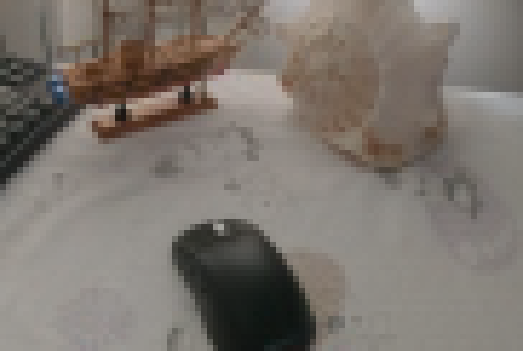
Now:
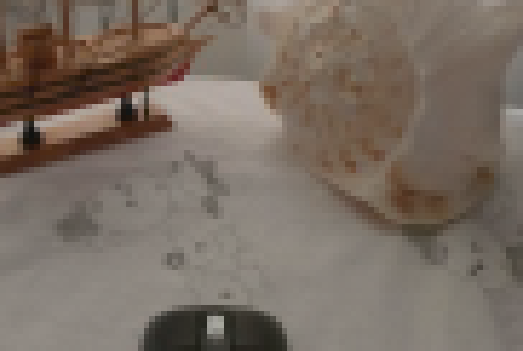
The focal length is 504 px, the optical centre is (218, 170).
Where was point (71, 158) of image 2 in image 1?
[151, 127]
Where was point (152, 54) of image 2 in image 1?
[206, 57]
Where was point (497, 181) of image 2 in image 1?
[441, 139]
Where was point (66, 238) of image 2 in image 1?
[159, 177]
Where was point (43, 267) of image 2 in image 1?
[149, 194]
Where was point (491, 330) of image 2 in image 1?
[430, 227]
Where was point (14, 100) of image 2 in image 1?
[120, 88]
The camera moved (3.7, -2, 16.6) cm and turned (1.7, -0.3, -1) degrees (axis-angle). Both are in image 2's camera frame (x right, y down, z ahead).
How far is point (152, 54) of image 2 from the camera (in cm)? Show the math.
Same point in image 1: (206, 57)
Lens distortion: small
Corrected for the turn = (206, 57) rotated by (-1.7, 0.3, 1) degrees = (211, 72)
Shift in x = 211 − 152 = 59 px
Pixels from centre = 211 − 218 = -7 px
Depth = (focal length × move right − pixels from centre × move ahead) ÷ shift = (504 × 3.7 − (-7) × 16.6) ÷ 59 = (1864.8 − (-116.2)) ÷ 59 = 1981 ÷ 59 = 33.6 cm
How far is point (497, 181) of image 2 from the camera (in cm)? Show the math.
Same point in image 1: (441, 139)
Lens distortion: too large to triangulate
Depth ≈ 32.3 cm
